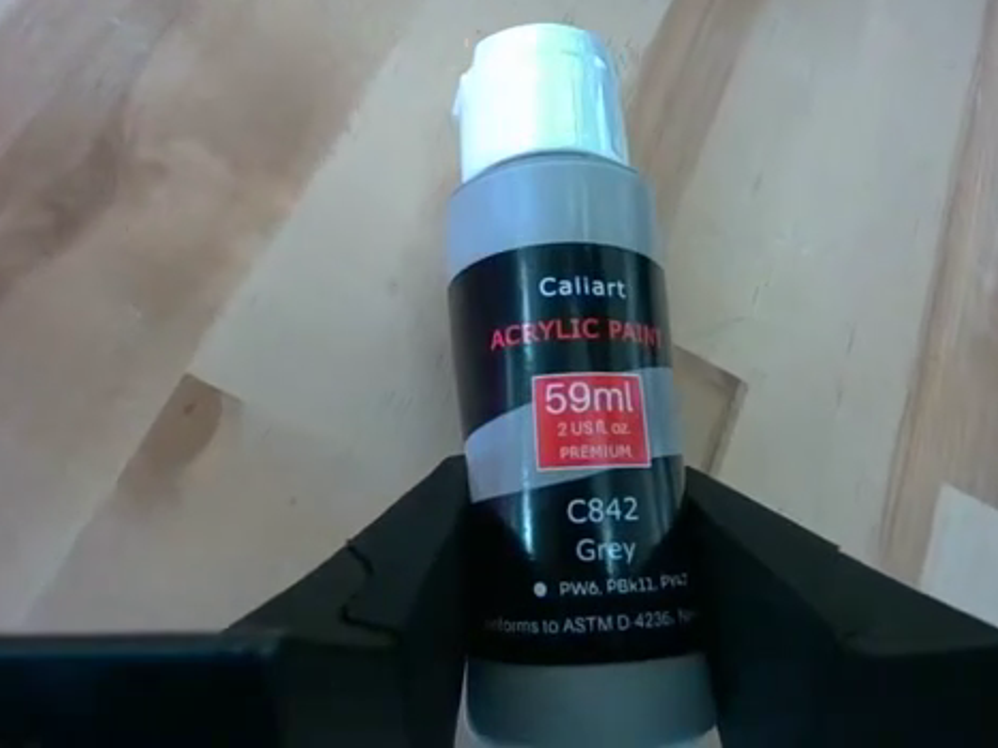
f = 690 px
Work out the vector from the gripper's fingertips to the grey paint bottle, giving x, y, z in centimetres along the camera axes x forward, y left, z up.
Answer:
-3.1, 0.2, -1.4
